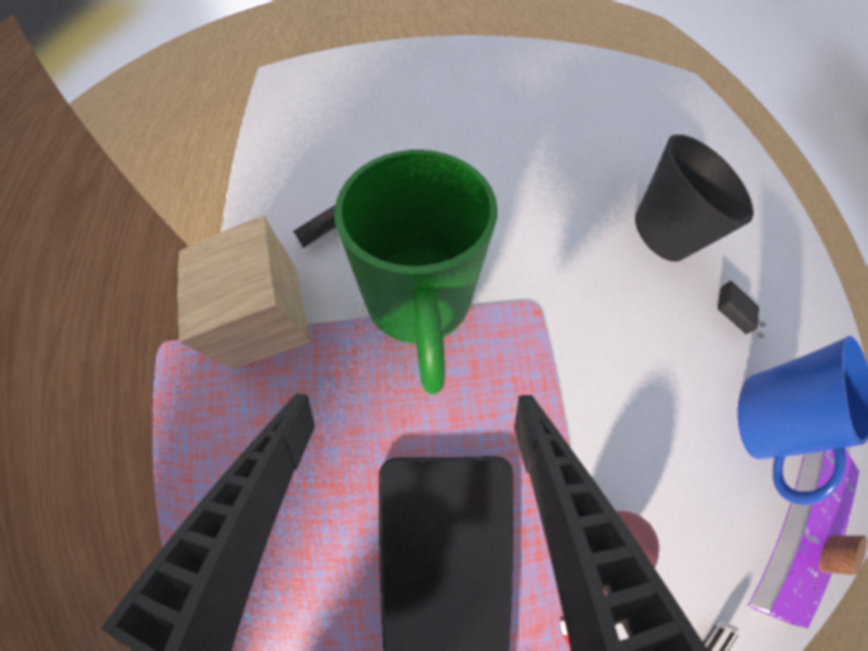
Prompt: Exercise: find the lateral displacement from the fingertips to the charger seen at 739,309. Roughly is fine.
Response: Right: 0.25 meters.

Prompt: how far sideways is the battery seen at 315,227 from the tool tip
Roughly is fine.
Response: Left: 0.07 meters.

Prompt: How far is the phone seen at 446,554 from me, looking through this camera? Roughly is fine.
Response: 0.15 meters.

Prompt: Could you tell me how far to the left or right the block seen at 240,296 is from the fingers? Roughly is fine.
Response: Left: 0.08 meters.

Prompt: How far does the TCP still need to travel forward to reach the level of the cup seen at 681,209? Roughly is fine.
Response: 0.09 meters.

Prompt: How long is a straight line from the fingertips to the mug seen at 792,407? Roughly is fine.
Response: 0.25 meters.

Prompt: For the cup seen at 681,209, what's the left/right correction for the gripper? Roughly is fine.
Response: Right: 0.17 meters.

Prompt: Which way to the phone seen at 446,554 from the tool tip, left or right?
Response: Right.

